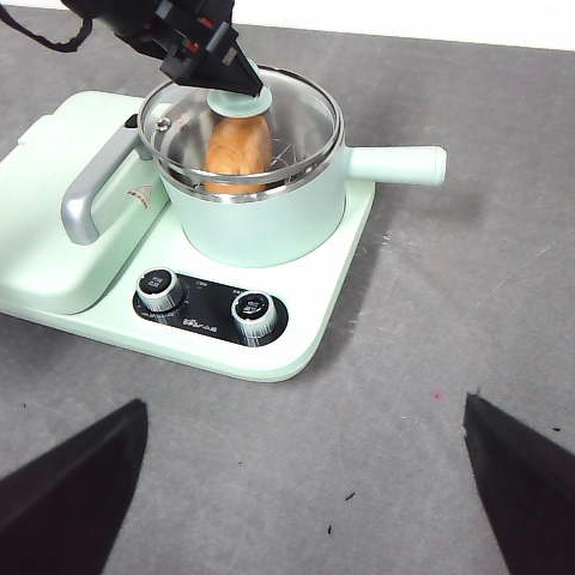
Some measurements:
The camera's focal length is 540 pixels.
Which lateral direction should the lid at (177, 119) be displaced in so that it is horizontally centred in the frame, the camera remaining stationary?
=> right
Is the orange-brown potato at (241, 140) at a distance of at most 800 mm from the gripper's fingertips, in a straight line? (yes/no)
=> yes
